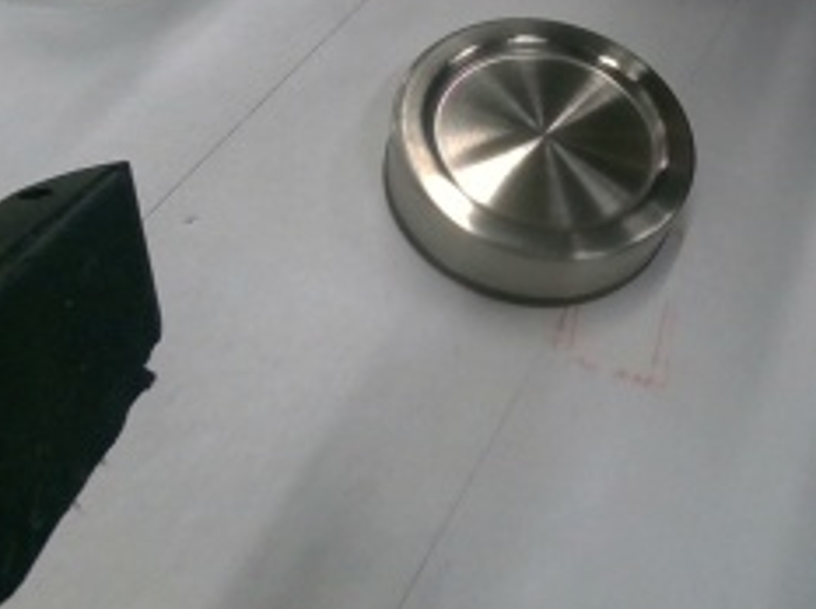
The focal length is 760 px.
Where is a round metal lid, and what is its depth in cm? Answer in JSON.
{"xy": [541, 145], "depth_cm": 17.5}
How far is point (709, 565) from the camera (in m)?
0.150
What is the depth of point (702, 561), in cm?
15.0
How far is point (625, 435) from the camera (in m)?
0.161
